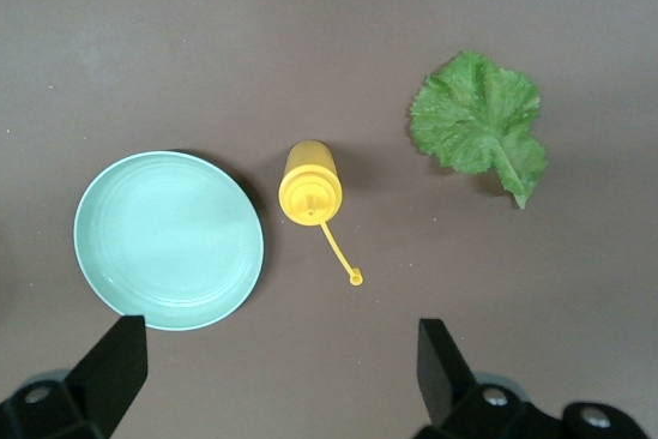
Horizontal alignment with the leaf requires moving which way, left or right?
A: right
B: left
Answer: A
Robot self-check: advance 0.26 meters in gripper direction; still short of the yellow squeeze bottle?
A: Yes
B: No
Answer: B
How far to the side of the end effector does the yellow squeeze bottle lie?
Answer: 0.007 meters to the right
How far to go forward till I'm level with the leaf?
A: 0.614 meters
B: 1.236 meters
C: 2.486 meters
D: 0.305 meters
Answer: D
